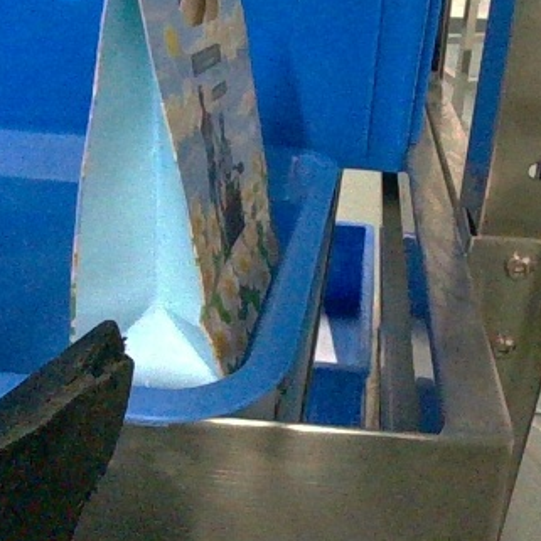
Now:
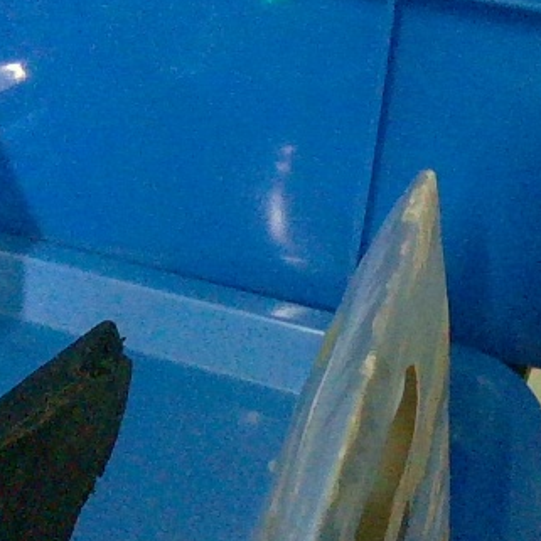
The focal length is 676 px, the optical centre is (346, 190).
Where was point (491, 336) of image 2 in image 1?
[308, 143]
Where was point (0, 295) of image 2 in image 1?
out of view
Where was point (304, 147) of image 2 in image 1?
hidden
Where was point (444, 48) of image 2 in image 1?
out of view
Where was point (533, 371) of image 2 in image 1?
[342, 173]
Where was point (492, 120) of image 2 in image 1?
out of view
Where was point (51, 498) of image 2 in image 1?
on the gripper
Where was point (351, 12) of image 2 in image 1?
out of view
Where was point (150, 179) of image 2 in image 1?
[69, 57]
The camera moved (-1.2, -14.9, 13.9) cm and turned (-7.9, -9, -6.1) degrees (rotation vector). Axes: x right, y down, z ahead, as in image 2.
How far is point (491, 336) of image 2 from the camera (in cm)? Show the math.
In image 1: (308, 143)
Lens distortion: small
Without the rotation = (308, 143) rotated by (7.9, 9, 6.1) degrees = (425, 49)
Shift in y = 49 - 336 = -287 px
Pixels from centre = 49 - 190 = -141 px
Depth = (focal length * move down - pixels from centre * move ahead) / shift = (676 * (-14.9) - (-141) * 13.9) / (-287) = (-10072.4 - (-1959.9)) / (-287) = -8112.5 / (-287) = 28.3 cm
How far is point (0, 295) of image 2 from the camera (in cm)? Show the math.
In image 1: out of view, so can't triangulate
Depth by eye: about 30.6 cm
